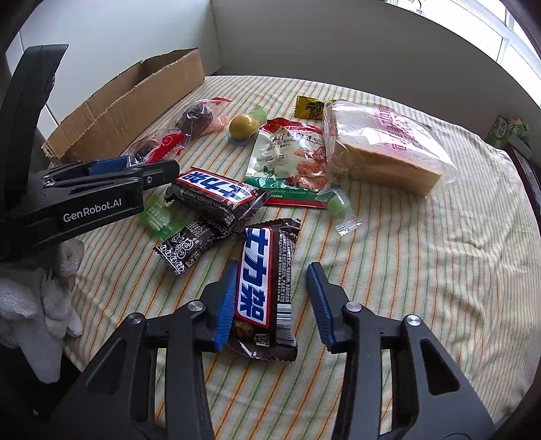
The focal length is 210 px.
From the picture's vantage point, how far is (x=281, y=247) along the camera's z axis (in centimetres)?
11.4

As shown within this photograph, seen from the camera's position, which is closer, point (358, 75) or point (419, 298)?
point (419, 298)

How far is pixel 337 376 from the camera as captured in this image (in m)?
0.088

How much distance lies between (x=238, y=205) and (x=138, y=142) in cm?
11.4

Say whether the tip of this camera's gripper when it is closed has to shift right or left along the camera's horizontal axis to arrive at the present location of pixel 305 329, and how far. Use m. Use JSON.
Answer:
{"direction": "right", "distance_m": 0.019}

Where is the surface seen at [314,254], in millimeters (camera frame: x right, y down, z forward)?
(28, 26, 129)

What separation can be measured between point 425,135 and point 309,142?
0.355 ft

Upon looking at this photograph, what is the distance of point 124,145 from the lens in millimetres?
198

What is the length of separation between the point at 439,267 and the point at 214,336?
0.510 ft

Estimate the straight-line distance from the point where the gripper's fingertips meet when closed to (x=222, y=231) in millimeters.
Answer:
43

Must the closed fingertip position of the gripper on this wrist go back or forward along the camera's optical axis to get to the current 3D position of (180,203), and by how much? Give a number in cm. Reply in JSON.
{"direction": "forward", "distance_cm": 2.5}

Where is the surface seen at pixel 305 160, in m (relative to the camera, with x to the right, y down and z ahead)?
(0.028, -0.043, 0.162)

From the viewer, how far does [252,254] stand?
112mm

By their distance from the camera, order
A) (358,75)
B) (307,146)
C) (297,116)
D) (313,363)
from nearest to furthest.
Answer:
(313,363)
(307,146)
(297,116)
(358,75)

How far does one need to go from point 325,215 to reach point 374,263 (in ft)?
0.160

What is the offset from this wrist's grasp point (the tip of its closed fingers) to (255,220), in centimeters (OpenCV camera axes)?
(-1.2, -3.2, 1.5)

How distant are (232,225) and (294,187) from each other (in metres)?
0.056

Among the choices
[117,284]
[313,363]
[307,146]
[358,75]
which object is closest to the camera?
[313,363]

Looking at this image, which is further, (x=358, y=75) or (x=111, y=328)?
(x=358, y=75)

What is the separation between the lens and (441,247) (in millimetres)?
124

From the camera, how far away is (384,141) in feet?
0.426

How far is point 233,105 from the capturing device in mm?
231

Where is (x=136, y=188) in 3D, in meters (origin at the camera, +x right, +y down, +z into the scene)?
(-0.070, -0.013, 0.092)

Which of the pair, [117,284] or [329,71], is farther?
[329,71]

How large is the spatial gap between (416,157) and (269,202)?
0.118m

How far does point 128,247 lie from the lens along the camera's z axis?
13.5 centimetres

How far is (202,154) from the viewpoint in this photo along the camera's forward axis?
0.187 metres
